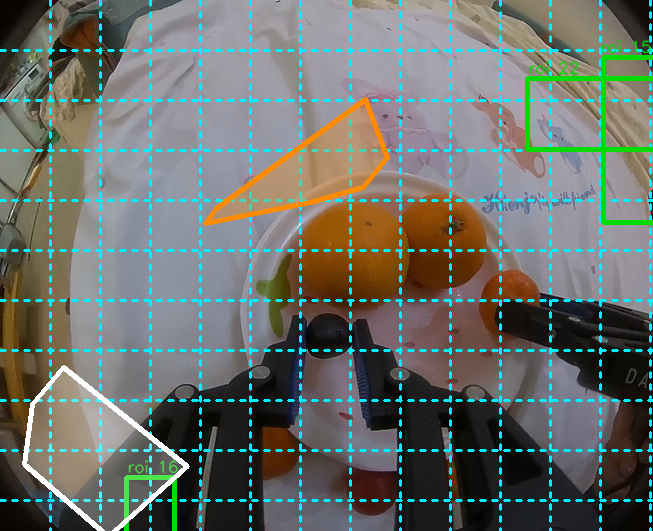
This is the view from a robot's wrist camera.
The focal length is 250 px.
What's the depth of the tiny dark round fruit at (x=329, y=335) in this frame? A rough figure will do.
4 inches
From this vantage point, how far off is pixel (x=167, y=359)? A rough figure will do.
5 inches
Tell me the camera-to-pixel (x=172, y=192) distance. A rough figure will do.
6 inches
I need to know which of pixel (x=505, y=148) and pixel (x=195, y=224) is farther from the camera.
pixel (x=505, y=148)
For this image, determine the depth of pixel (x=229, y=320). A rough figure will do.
6 inches
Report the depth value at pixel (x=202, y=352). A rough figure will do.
5 inches
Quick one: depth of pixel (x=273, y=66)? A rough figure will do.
9 inches
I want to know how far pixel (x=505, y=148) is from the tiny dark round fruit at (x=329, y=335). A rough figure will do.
11 inches
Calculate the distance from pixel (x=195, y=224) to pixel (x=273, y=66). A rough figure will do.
9 inches
